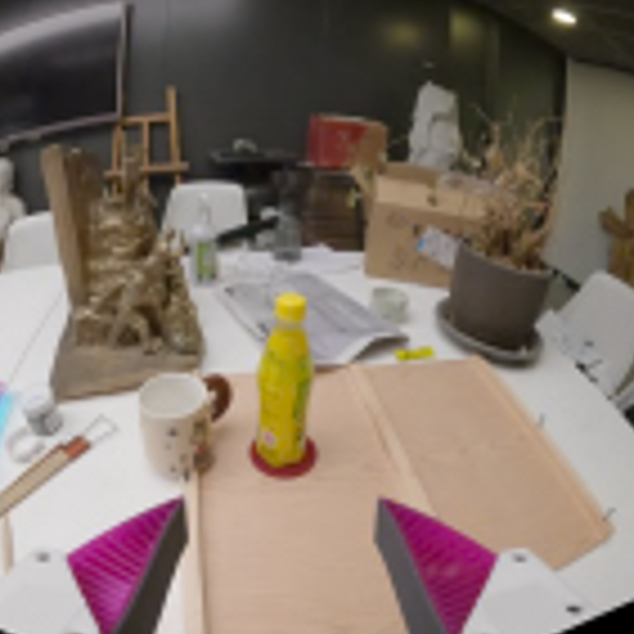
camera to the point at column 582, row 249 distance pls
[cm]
Looks like 335.9 cm.
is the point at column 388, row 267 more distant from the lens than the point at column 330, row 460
Yes
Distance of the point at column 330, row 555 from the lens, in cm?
That's 37.4 cm.
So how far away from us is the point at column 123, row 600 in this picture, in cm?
7.3 cm, roughly.
